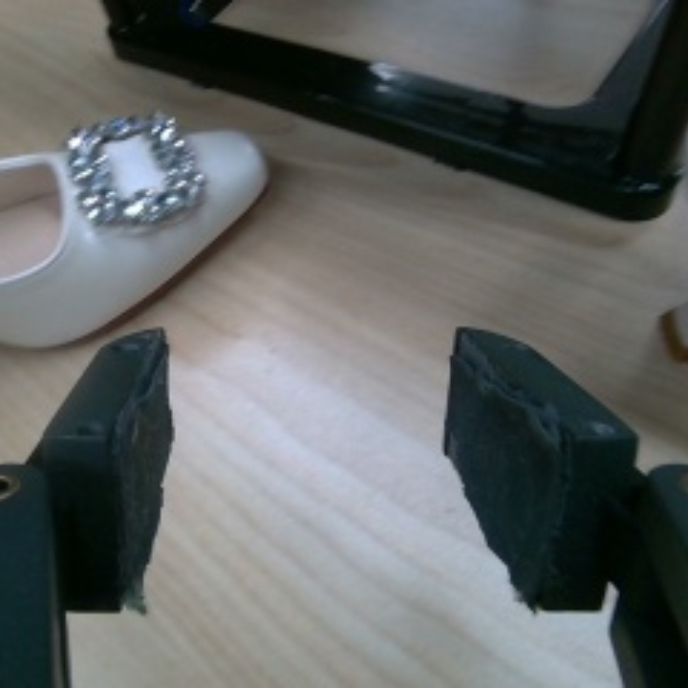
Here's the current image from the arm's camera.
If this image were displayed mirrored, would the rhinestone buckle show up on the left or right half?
Right

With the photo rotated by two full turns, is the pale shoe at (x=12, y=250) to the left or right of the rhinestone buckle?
Left

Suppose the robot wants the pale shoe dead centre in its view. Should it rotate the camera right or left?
Left

